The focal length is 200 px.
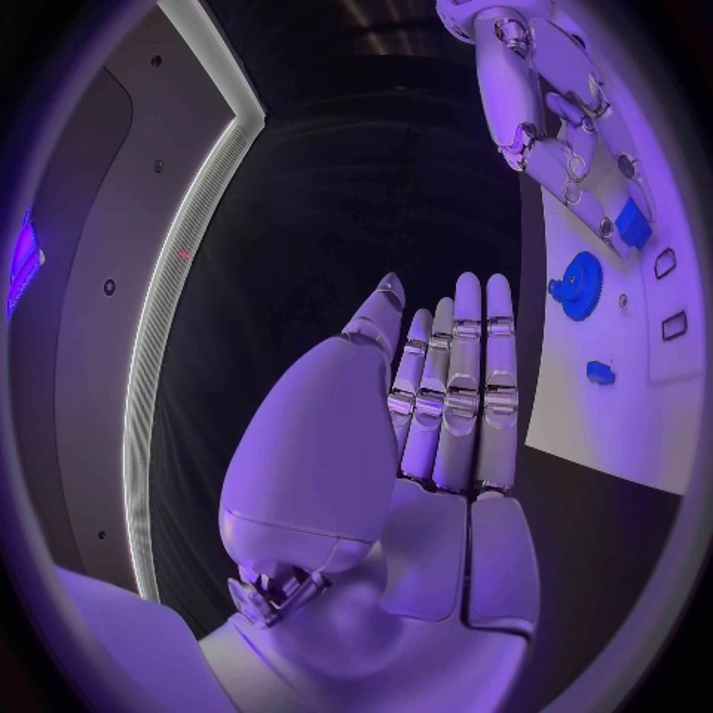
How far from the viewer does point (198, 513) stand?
60.7 cm

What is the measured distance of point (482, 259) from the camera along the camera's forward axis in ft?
1.595

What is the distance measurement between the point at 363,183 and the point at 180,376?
3.500 ft

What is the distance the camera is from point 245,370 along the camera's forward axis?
25.16 inches

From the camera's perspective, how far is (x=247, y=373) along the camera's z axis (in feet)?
2.085

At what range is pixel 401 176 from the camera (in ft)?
1.949

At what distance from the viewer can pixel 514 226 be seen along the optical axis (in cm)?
47.1

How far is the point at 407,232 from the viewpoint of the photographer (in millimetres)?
556

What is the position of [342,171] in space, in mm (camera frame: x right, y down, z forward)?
(-70, -582, 667)

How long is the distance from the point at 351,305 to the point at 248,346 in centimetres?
38.6

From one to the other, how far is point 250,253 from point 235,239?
16.3 cm

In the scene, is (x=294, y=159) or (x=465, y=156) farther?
(x=294, y=159)

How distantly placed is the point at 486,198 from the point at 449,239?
0.208 m

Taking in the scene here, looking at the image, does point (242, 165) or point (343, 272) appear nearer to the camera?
point (343, 272)

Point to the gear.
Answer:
[575,281]

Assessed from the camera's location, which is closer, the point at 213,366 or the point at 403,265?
the point at 403,265

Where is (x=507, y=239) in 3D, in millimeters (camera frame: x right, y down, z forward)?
(439, -280, 471)

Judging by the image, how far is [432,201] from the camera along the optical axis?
55.0 cm
